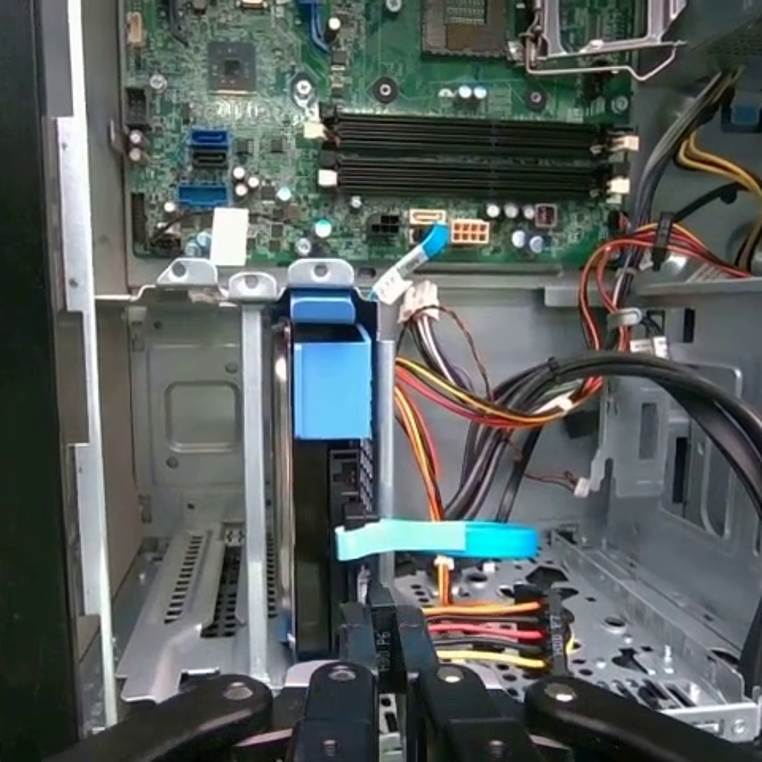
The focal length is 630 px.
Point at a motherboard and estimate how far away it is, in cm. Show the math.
Position in the image: (357, 123)
Edge pixels: (126, 131), (624, 133)
Size in the image = sqrt((624 - 126)^2 + (133 - 131)^2) = 498 px
True size ≈ 23.7 cm
Distance from the camera = focal length * true size / size in the image = 630 * 23.7 / 498 = 30.0 cm
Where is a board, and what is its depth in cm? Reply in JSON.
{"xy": [213, 64], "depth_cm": 28.9}
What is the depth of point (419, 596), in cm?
28.7
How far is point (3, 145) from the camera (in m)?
0.138
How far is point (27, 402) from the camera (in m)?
0.145
